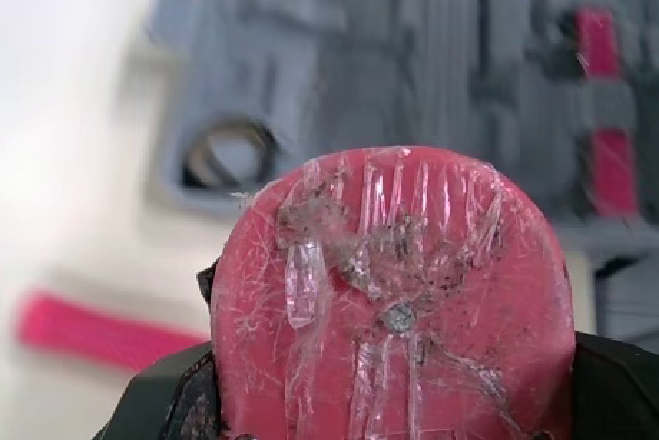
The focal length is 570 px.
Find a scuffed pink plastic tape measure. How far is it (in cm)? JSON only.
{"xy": [396, 336], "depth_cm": 9.0}
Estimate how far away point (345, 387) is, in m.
0.09
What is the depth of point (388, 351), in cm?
9.0
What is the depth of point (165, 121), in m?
0.27
